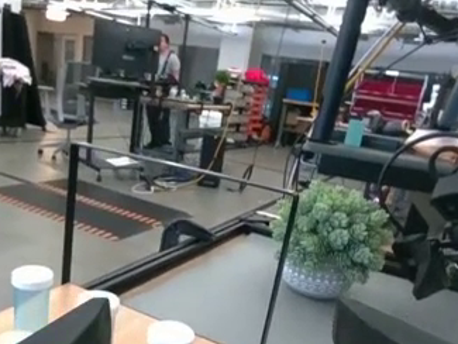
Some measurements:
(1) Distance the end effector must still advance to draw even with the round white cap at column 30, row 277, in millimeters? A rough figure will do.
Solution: 220
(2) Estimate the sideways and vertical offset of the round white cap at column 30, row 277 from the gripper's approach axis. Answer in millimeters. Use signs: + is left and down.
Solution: (127, 91)
